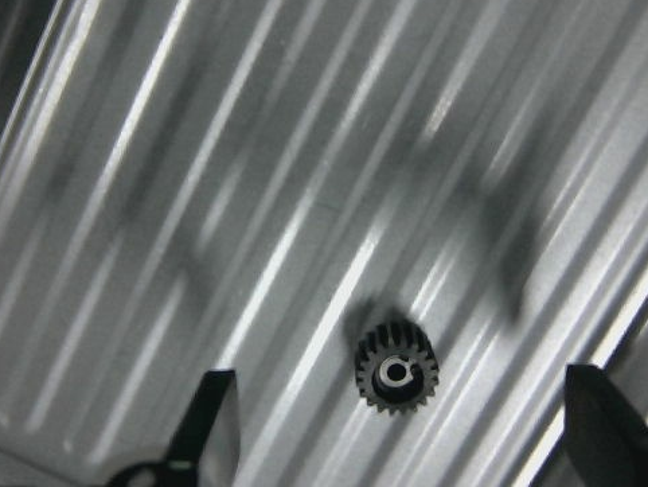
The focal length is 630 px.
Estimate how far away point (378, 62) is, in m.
0.158
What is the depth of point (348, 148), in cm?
16.2
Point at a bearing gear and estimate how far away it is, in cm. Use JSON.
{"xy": [395, 359], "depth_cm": 16.2}
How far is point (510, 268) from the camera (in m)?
0.166
